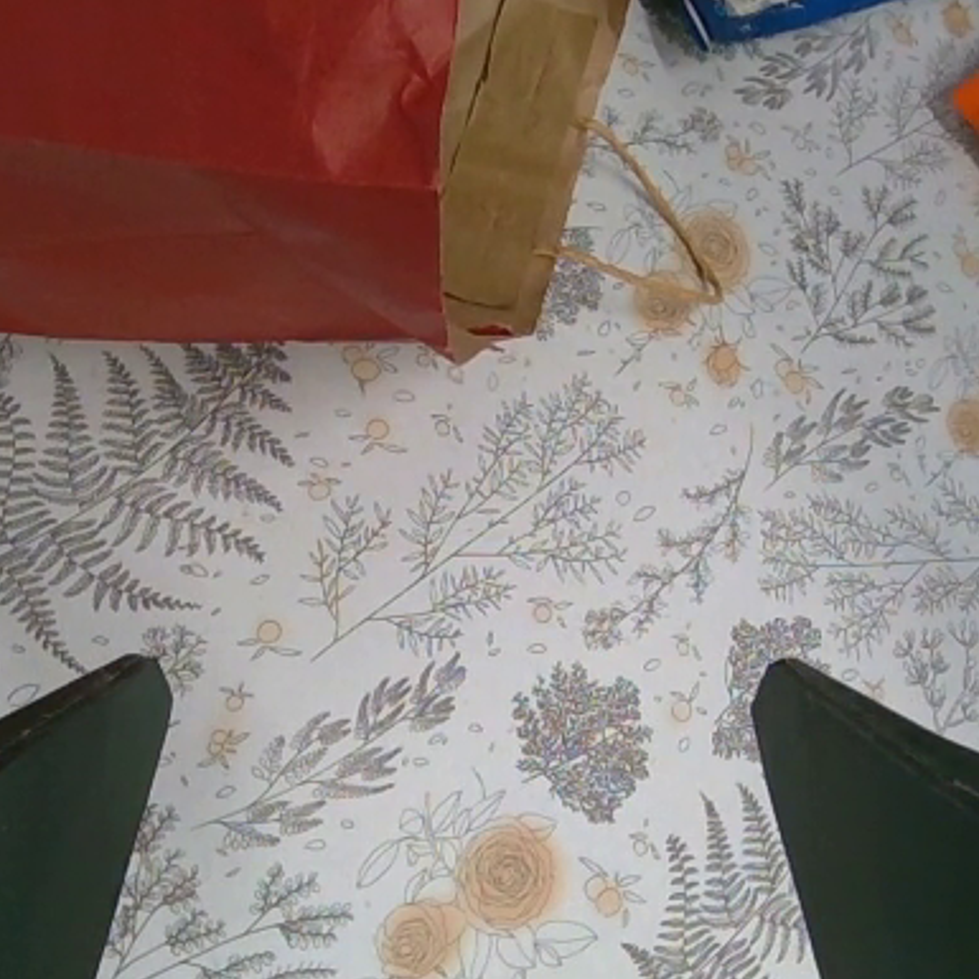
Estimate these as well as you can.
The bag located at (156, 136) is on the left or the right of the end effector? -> Left.
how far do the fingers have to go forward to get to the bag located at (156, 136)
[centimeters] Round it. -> 8 centimeters.
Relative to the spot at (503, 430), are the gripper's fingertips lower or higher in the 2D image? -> Lower.
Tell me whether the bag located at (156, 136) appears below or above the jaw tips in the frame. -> Above.
